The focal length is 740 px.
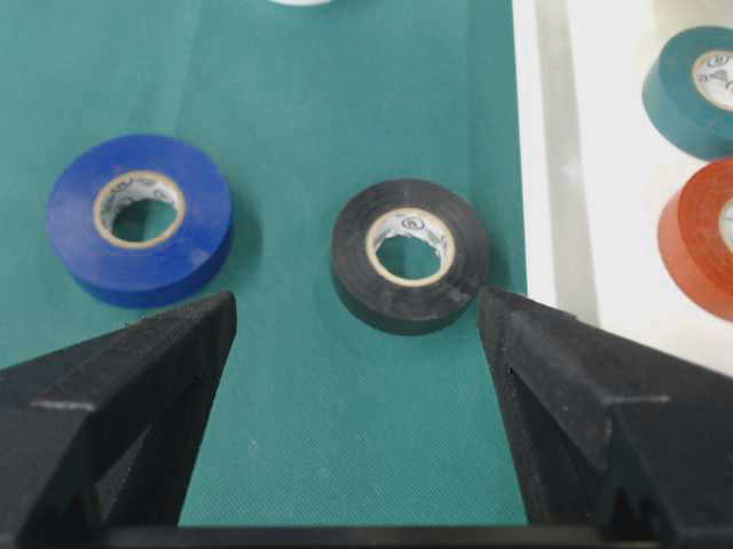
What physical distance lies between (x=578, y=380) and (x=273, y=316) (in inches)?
8.65

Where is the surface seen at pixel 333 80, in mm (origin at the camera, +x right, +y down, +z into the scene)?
(-14, -100, 362)

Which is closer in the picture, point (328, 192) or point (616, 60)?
point (328, 192)

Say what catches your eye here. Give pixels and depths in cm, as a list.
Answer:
- black roll [409, 255]: 32.4 cm

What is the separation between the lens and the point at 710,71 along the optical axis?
36.2 cm

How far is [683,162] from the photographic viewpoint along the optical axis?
0.353 metres

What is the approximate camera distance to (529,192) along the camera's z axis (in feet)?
0.977

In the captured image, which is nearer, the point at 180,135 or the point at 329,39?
the point at 180,135

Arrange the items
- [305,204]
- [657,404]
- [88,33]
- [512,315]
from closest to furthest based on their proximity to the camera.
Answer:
[657,404] → [512,315] → [305,204] → [88,33]

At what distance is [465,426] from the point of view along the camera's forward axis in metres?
0.294

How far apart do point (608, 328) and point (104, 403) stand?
0.844 feet

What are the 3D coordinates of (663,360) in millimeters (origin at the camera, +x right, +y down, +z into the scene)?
(42, 11, 103)

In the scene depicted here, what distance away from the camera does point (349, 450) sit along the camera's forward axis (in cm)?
28.7

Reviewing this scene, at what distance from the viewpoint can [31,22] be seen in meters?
0.364

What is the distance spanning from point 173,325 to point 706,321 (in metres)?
0.262

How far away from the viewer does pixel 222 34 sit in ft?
1.211

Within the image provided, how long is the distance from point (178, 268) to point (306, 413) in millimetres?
76

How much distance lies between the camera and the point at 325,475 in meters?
0.282
